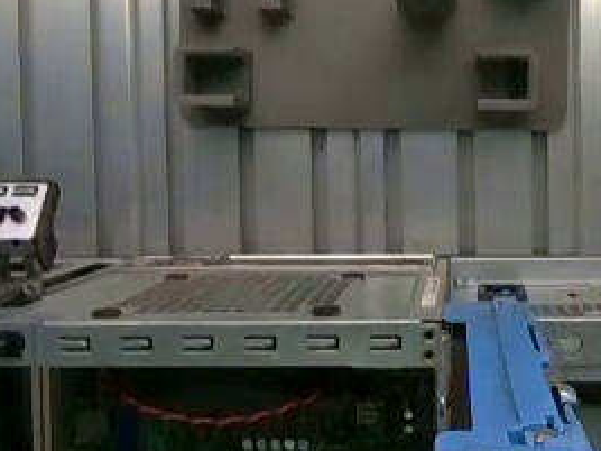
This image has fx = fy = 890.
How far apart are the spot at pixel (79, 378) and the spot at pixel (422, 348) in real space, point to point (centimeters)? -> 24.7cm
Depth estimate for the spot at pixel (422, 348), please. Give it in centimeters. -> 31.3cm
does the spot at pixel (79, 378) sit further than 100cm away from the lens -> nope
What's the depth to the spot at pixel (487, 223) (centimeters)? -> 47.6cm
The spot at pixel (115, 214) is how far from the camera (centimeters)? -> 51.2cm
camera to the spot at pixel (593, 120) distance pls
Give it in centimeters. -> 46.1cm
